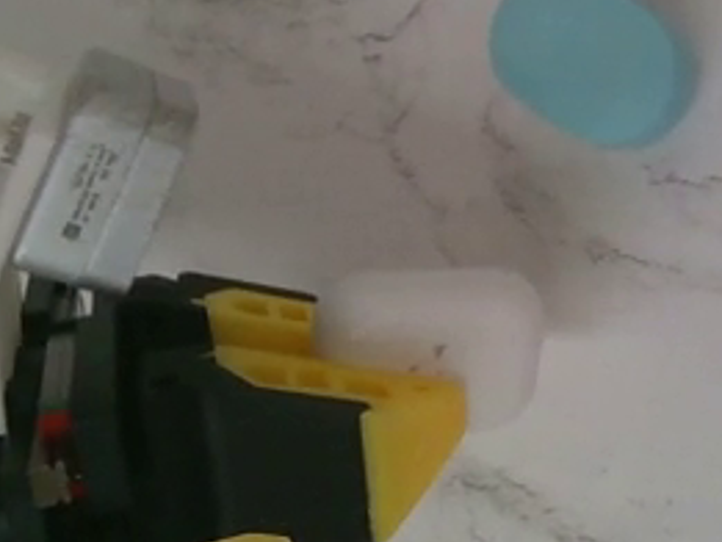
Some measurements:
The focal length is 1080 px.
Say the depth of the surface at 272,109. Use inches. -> 15.0
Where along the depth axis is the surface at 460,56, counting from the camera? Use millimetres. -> 337
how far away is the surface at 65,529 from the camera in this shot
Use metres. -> 0.218
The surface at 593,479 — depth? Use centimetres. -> 31.3
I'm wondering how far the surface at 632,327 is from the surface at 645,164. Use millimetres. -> 47
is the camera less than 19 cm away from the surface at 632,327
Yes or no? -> no
